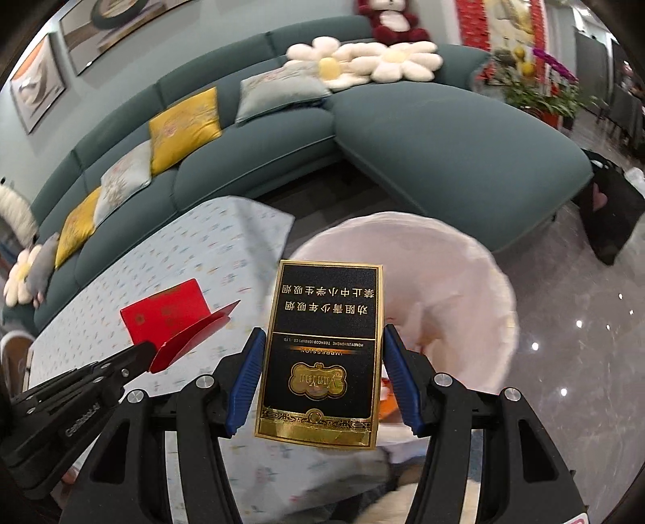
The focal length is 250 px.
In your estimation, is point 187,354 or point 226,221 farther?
point 226,221

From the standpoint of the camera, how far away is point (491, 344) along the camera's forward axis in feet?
0.64

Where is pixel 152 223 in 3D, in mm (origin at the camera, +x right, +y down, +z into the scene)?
(-675, -188, 803)

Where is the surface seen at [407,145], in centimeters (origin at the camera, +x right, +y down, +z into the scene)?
(20.8, -31.3, 54.3)

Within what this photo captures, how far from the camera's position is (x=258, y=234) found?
0.48 metres

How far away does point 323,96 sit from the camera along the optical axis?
877 millimetres

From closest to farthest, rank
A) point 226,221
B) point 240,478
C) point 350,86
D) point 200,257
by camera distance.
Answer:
point 240,478, point 200,257, point 226,221, point 350,86

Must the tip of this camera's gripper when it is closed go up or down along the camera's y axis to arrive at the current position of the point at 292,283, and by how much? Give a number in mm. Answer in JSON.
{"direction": "up", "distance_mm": 30}

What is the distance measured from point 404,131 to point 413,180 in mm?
171

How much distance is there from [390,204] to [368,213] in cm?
10.5

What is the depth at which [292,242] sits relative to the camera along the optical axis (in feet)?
3.29

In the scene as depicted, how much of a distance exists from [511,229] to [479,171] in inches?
5.56

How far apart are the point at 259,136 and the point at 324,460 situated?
98.2cm

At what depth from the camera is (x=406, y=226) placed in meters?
0.29

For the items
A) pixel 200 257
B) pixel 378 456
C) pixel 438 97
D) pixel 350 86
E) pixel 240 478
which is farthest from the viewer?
pixel 350 86

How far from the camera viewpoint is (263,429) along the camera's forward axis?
0.09m

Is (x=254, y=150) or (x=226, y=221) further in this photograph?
(x=254, y=150)

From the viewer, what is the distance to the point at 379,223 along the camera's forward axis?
298 mm

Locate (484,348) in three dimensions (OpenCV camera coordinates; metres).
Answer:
(0.164, 0.078, 0.209)

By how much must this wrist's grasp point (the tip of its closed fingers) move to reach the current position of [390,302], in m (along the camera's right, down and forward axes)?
(0.107, 0.014, 0.269)

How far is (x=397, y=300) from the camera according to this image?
1.282ft

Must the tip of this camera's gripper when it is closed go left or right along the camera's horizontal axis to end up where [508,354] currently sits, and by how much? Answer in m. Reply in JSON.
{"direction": "right", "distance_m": 0.157}

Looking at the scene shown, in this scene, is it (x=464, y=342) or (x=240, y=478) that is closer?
(x=240, y=478)

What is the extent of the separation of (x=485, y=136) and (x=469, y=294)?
0.52 m

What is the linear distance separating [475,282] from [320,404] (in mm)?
229

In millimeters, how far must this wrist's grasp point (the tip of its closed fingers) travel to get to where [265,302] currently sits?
194

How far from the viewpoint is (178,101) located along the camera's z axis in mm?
995
